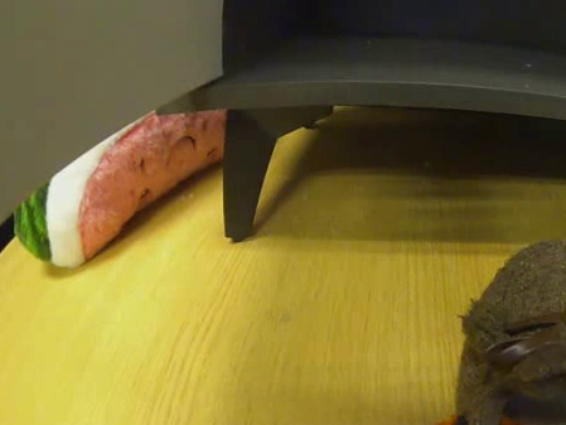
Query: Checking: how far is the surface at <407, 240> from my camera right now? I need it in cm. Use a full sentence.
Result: Measured from the camera, the surface at <407, 240> is 25.6 cm away.
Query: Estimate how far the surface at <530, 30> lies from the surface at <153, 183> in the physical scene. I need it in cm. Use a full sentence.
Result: As the crow flies, the surface at <153, 183> to the surface at <530, 30> is 41.7 cm.
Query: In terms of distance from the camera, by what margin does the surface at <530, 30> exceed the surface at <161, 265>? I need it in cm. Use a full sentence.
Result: The range offset of the surface at <530, 30> beyond the surface at <161, 265> is 6.2 cm.
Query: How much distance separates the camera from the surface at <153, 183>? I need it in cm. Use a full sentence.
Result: The camera is separated from the surface at <153, 183> by 34.0 cm.
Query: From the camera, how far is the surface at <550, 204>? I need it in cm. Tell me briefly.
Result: The camera depth at the surface at <550, 204> is 26.6 cm.
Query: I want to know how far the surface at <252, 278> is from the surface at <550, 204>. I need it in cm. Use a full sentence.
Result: Measured in 3D, the distance from the surface at <252, 278> to the surface at <550, 204> is 23.4 cm.
